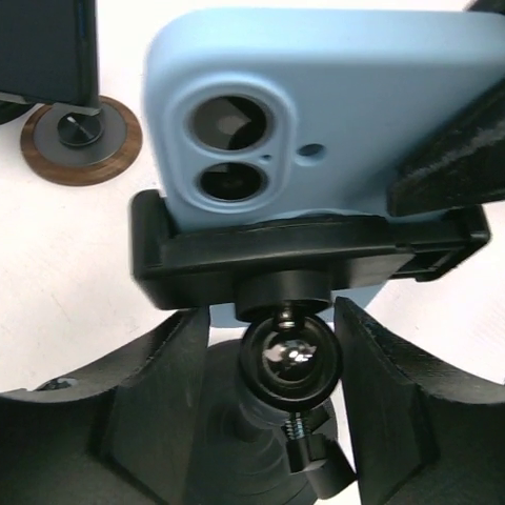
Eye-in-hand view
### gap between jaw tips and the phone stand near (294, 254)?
Around 56 millimeters.

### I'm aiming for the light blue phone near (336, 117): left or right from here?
Right.

